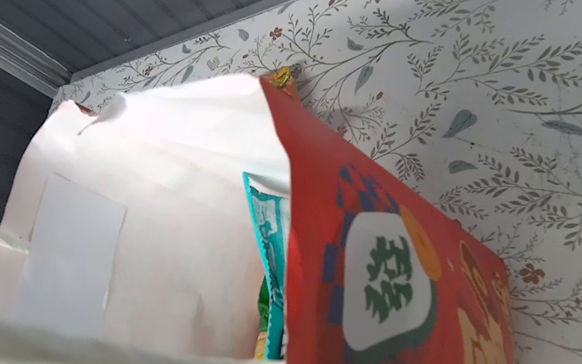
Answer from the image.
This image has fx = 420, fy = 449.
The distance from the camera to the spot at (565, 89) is 33.4 centimetres.
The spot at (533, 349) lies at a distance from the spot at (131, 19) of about 69.4 centimetres.
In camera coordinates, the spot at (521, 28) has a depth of 37.3 centimetres.
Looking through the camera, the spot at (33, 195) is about 21.0 centimetres away.
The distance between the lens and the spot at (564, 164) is 31.4 centimetres.
